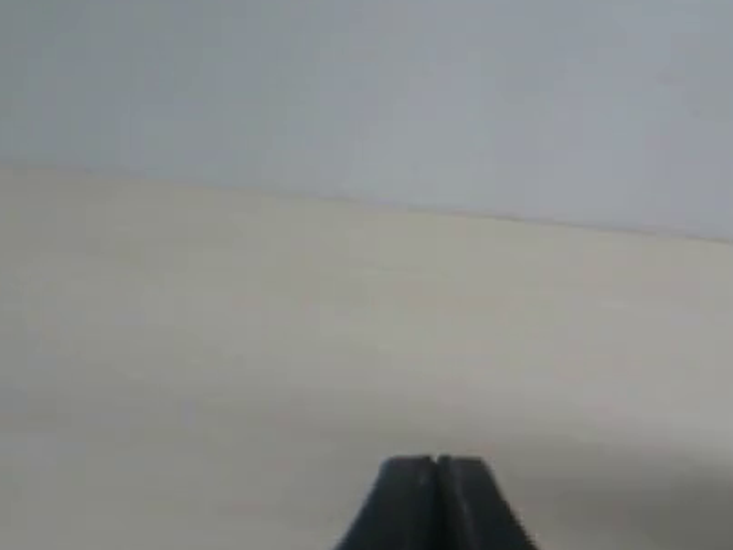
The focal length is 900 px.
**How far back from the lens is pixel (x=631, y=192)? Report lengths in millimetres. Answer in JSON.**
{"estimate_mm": 670}

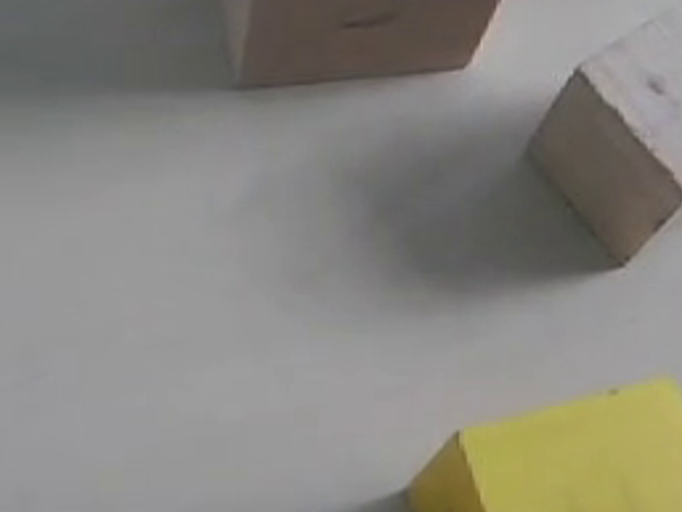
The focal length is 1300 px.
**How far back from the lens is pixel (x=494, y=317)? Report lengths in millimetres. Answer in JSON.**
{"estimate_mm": 399}

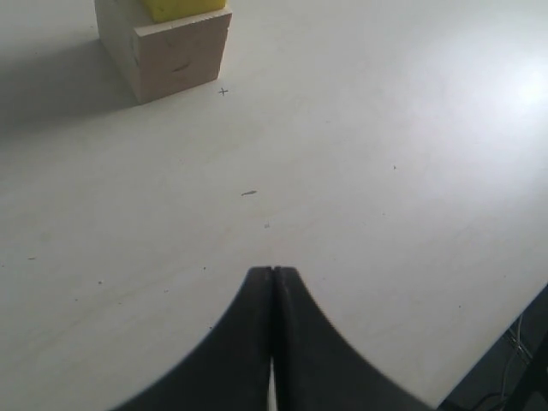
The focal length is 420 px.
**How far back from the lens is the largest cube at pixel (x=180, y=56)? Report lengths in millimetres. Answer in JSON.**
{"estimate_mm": 337}

